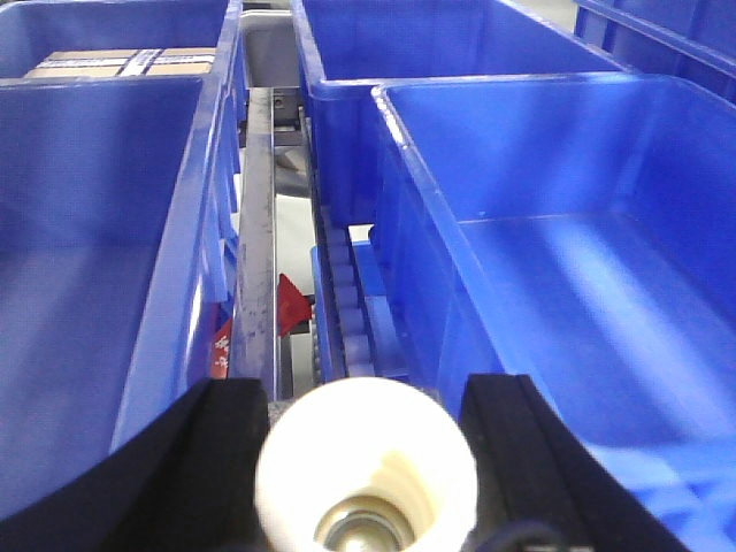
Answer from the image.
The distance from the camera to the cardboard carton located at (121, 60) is 85.0 centimeters.
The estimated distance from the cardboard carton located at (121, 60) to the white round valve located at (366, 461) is 88.5 centimeters.
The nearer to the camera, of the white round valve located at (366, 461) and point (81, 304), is the white round valve located at (366, 461).
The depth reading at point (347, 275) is 55.9 centimeters.
